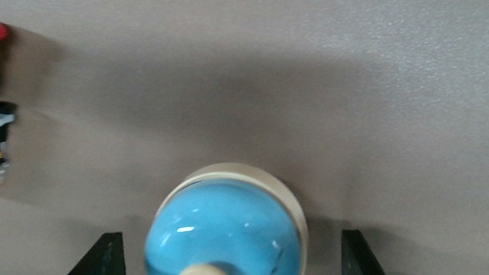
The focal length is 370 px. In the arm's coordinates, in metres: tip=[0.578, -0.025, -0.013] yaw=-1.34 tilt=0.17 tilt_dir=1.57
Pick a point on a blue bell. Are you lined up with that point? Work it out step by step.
Blue bell: at (225, 256)
Going straight down, the gripper lands at: (232, 238)
Offset right in the image ≈ 0.007 m
Offset up in the image ≈ 0.013 m, ignoring height (the point only appears below the landing spot because of the viewpoint)
Image right, in the arm's axes = (cos(yaw), sin(yaw)) = (cos(-1.34), sin(-1.34)) = (0.229, -0.973)
Image up, in the arm's axes = (-sin(yaw), cos(yaw)) = (0.973, 0.229)
Move = offset right × image right + offset up × image up = 0.007 × (0.229, -0.973) + 0.013 × (0.973, 0.229) = (0.014, -0.004) m
New position = tip + move = (0.578, -0.025) + (0.014, -0.004) = (0.592, -0.029) m
Length of the move = √(0.014² + (-0.004)²) = 0.015 m
Lined up (within 0.02 m)? 0.015 < 0.02, so yes
